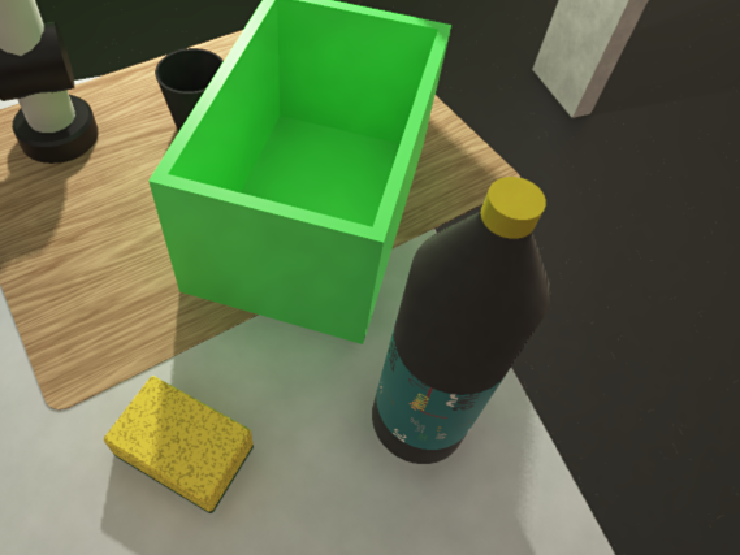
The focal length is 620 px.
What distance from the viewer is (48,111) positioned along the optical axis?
2.215ft

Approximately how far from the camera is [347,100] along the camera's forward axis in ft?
2.464

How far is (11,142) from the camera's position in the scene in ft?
2.394

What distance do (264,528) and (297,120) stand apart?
49.8 centimetres

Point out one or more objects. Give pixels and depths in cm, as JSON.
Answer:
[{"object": "sponge", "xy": [181, 443], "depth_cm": 51.1}]

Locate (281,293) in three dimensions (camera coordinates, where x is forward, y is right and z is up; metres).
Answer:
(0.586, -0.085, -0.015)

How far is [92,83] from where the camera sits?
80.2cm

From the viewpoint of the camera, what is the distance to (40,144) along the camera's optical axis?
2.260 ft

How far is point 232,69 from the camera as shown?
585 mm

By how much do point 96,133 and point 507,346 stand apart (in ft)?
1.946

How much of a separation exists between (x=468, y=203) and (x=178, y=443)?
16.86 inches

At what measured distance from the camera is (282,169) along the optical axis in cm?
74.4

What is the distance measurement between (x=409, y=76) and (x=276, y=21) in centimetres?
16.0

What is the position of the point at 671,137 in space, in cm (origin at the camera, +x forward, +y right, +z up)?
(190.3, 87.8, 41.3)

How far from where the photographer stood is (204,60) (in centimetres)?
73.6
